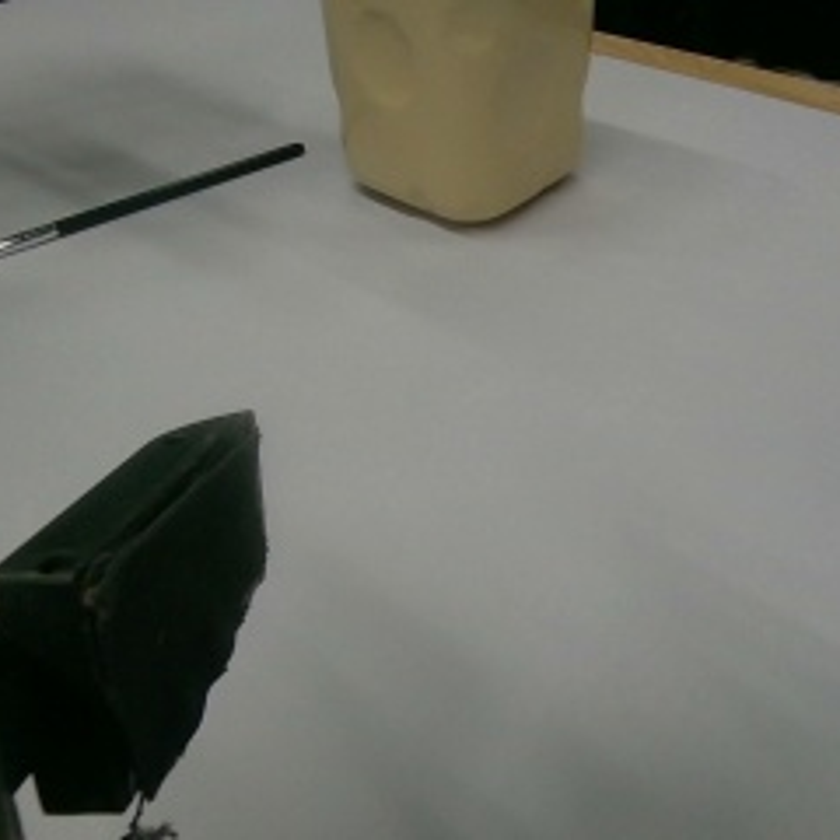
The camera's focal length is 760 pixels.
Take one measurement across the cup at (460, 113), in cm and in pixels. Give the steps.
Physical size ≈ 9.5 cm
Edge pixels: (341, 113), (582, 113)
Apparent size = 582 - 341 = 241 px
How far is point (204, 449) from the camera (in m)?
0.082
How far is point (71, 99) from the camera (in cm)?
40.7
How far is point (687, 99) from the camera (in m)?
0.402
